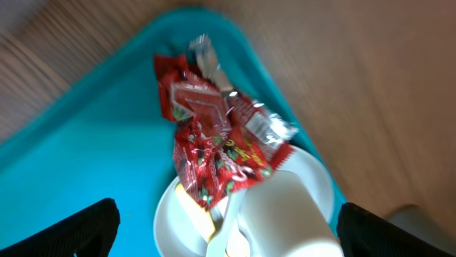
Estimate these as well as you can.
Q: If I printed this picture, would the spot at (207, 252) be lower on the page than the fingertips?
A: Yes.
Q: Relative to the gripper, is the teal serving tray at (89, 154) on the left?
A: Yes.
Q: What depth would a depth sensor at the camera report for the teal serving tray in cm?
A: 19.9
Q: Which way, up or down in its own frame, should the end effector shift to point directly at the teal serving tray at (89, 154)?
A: down
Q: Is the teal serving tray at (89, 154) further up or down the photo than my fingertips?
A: Up.
